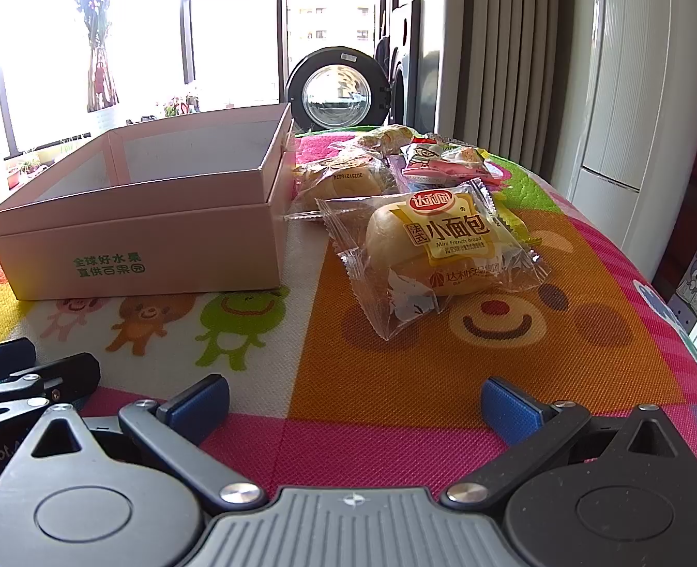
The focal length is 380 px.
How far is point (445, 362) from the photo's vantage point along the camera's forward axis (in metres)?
0.154

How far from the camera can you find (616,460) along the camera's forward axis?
0.055 m

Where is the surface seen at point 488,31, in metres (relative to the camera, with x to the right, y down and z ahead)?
(0.303, -0.551, 0.670)

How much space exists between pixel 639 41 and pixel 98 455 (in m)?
0.845

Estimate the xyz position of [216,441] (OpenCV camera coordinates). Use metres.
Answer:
(-0.047, 0.056, 0.124)

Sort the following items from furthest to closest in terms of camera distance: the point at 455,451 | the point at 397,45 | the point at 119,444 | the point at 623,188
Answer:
the point at 397,45 > the point at 623,188 > the point at 455,451 > the point at 119,444

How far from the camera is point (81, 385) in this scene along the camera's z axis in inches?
5.17

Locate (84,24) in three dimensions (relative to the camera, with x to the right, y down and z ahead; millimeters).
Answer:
(-1781, -1744, 1666)

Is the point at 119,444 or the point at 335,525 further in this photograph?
the point at 119,444

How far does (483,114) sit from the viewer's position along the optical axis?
0.783 meters

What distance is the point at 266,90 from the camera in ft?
7.894

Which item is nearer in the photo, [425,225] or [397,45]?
[425,225]

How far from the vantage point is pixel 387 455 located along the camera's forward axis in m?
0.120

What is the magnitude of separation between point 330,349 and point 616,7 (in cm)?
79.3

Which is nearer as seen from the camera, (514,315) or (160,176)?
(514,315)

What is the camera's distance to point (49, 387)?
0.360 ft

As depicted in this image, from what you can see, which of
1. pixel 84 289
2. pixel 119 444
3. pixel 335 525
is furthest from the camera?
pixel 84 289

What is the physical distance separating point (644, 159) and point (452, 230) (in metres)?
0.683

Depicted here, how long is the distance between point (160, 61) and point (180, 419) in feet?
9.557

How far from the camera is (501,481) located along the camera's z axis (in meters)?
0.059

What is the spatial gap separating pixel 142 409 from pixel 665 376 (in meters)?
0.211

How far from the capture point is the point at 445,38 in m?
0.696

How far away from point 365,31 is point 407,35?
1397mm
